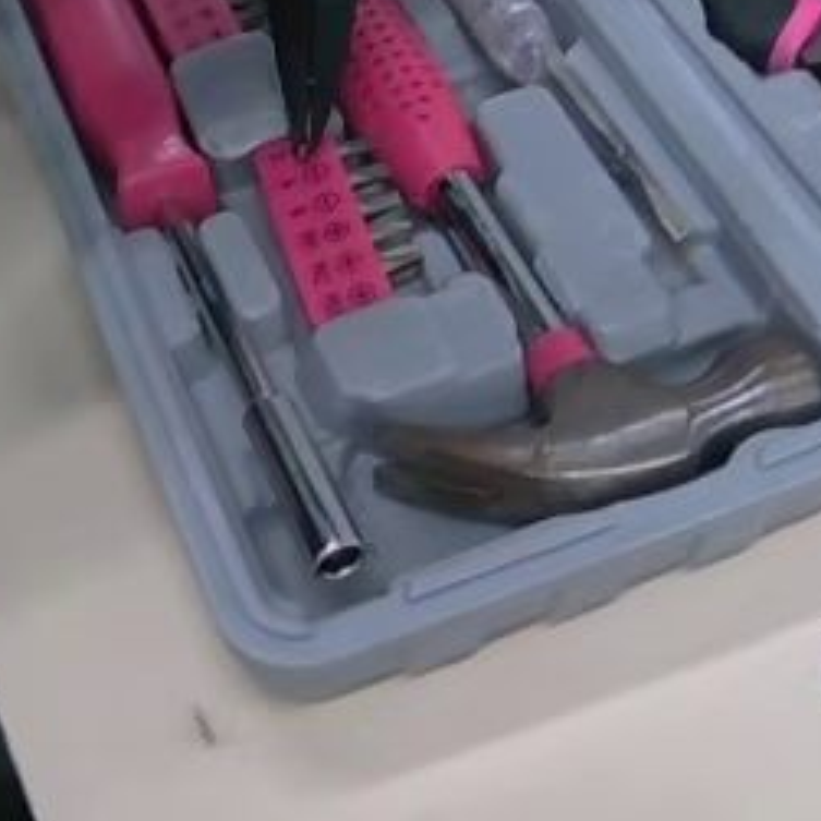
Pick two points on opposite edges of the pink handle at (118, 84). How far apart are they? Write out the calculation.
Real span ≈ 2.0 cm
Opposite edges: (71, 107), (160, 65)
Span in pixels = sqrt((160 - 71)^2 + (107 - 65)^2) = 98 px
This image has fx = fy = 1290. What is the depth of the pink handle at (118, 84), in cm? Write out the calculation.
Distance from the camera = focal length * real span / span in pixels = 1290 * 2.0 / 98 = 26.3 cm
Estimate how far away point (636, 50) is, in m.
0.253
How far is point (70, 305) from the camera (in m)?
0.262
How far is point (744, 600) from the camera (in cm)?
21.5
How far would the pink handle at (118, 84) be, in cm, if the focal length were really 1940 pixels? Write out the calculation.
Distance from the camera = focal length * real span / span in pixels = 1940 * 2.0 / 98 = 39.6 cm
